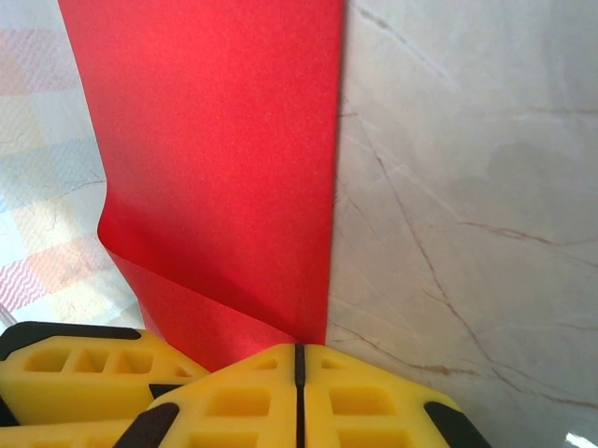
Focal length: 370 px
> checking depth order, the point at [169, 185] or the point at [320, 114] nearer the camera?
point at [320, 114]
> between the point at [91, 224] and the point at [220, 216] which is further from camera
point at [91, 224]
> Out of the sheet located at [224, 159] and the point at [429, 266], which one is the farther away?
sheet located at [224, 159]
